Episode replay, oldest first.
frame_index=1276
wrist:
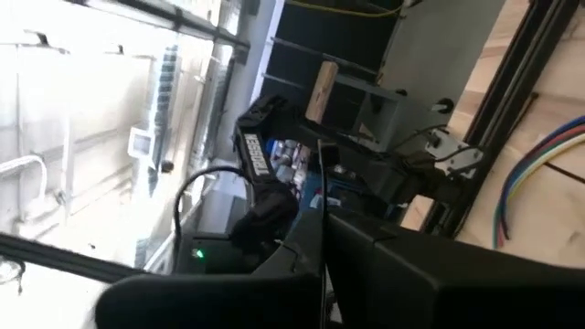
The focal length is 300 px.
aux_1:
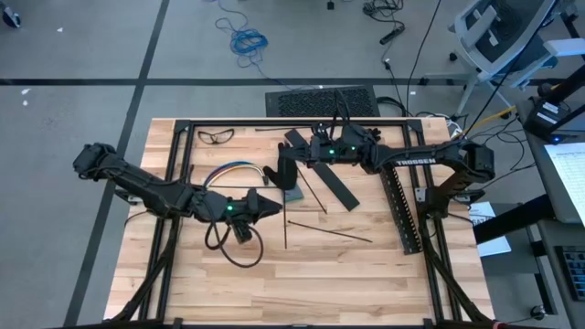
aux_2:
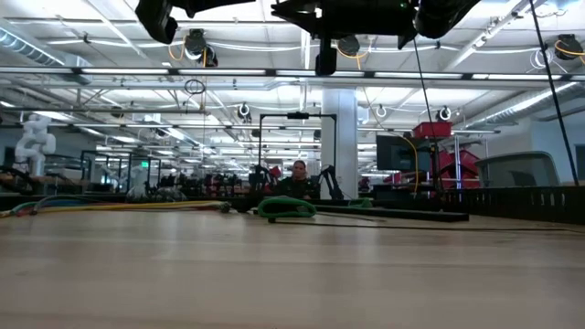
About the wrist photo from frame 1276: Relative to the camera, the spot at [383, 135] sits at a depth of 8.0 feet.
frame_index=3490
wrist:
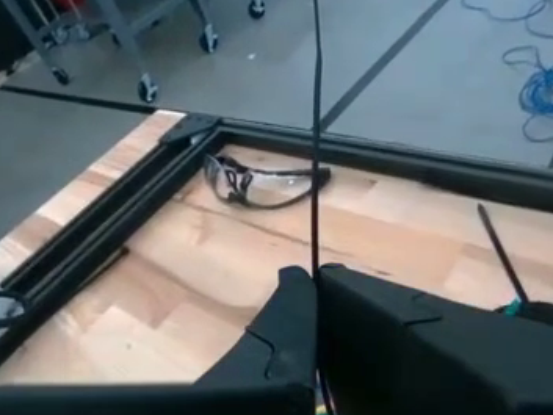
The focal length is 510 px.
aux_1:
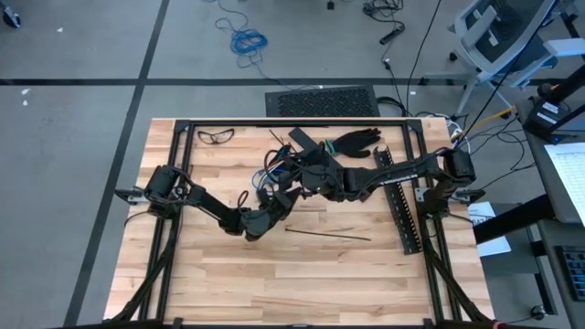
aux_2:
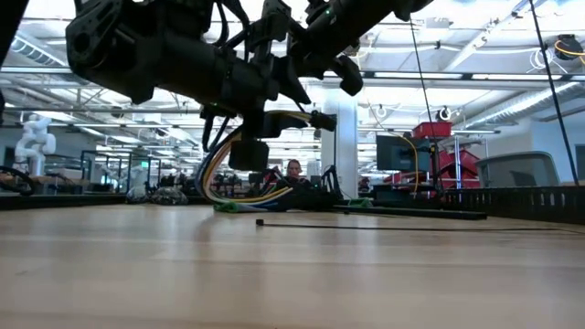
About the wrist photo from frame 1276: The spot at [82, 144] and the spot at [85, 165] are 0.9 feet apart.
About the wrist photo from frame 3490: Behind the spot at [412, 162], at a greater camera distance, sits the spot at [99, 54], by 10.9 feet.
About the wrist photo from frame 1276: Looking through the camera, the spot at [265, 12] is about 14.0 feet away.
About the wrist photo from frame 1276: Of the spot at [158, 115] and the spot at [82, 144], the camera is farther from the spot at [158, 115].
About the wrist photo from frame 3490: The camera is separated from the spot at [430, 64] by 7.3 feet.
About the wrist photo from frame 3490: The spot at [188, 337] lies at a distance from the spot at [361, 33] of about 8.4 feet.
